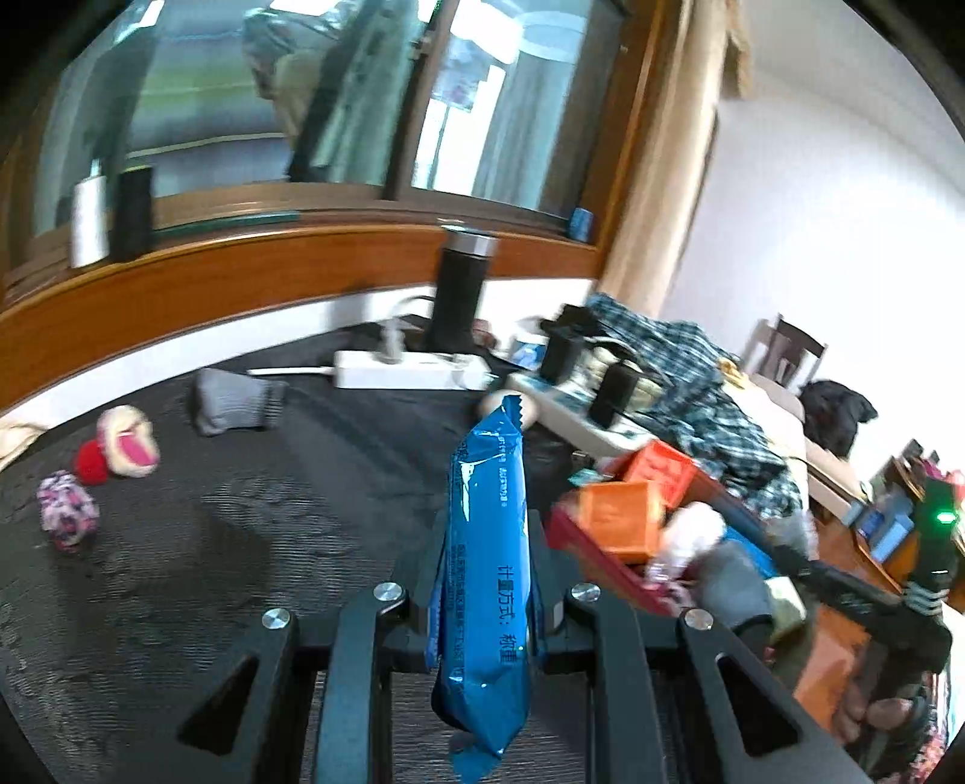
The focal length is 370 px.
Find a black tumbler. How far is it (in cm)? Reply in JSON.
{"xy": [459, 296], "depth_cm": 44.8}
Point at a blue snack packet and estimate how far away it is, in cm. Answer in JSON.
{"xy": [486, 543], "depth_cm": 8.9}
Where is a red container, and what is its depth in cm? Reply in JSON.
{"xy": [594, 552], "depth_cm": 23.3}
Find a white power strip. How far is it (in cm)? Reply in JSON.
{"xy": [411, 369], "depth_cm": 43.1}
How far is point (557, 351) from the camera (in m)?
0.438
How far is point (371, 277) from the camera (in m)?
0.545
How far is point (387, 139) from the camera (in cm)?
54.0
